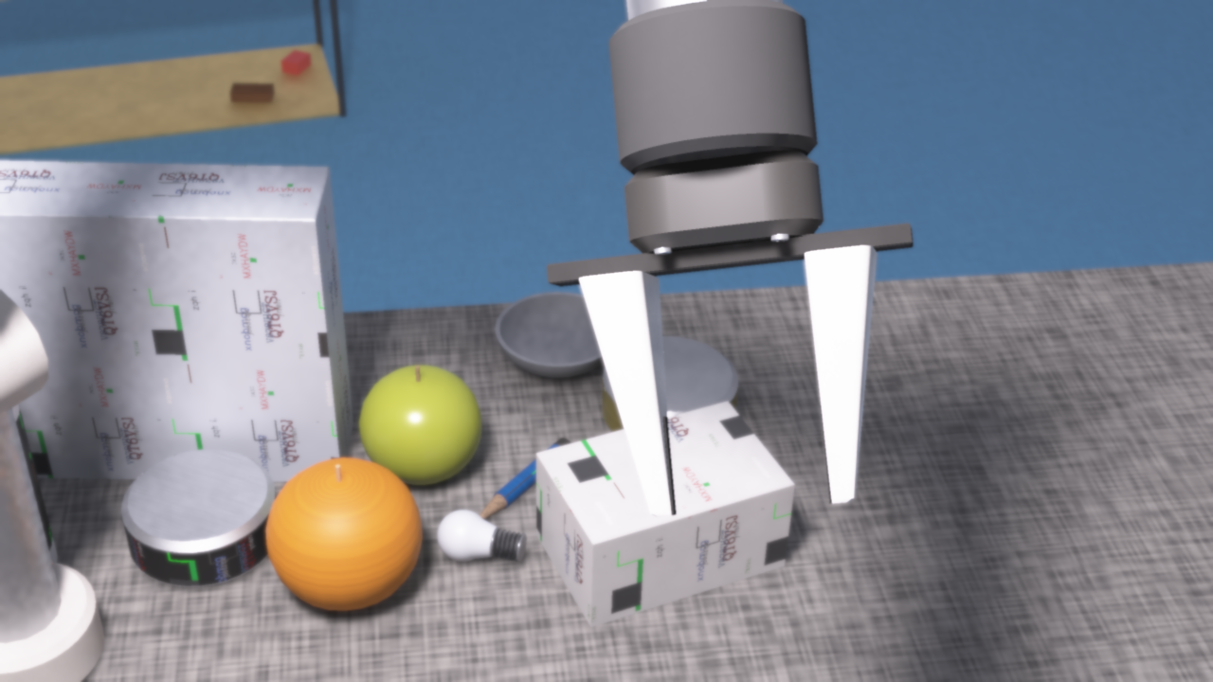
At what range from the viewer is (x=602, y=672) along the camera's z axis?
0.84 meters

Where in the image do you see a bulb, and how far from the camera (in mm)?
(478, 538), 888 mm

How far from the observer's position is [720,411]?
0.92 meters

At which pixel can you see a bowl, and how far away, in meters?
(550, 334), 1.073 meters

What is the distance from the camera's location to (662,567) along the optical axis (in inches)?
33.94

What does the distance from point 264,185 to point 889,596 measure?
41.6cm

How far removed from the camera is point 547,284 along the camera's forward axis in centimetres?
230.1

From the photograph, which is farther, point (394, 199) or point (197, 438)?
point (394, 199)

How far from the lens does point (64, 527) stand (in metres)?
0.92

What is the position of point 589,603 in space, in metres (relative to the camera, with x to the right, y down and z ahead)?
(-0.009, 0.142, 0.857)

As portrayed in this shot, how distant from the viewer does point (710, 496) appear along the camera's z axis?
85.8cm

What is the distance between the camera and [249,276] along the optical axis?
86.3 cm

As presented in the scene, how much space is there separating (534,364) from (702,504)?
203 mm

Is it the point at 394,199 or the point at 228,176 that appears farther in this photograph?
the point at 394,199

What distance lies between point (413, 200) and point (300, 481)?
1.66m

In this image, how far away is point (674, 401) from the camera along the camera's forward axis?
970 millimetres

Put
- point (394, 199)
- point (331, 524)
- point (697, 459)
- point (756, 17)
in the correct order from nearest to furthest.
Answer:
point (756, 17), point (331, 524), point (697, 459), point (394, 199)

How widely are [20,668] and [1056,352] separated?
0.68 metres

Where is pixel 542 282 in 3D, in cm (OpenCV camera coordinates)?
(-9.3, -8.5, 230.5)
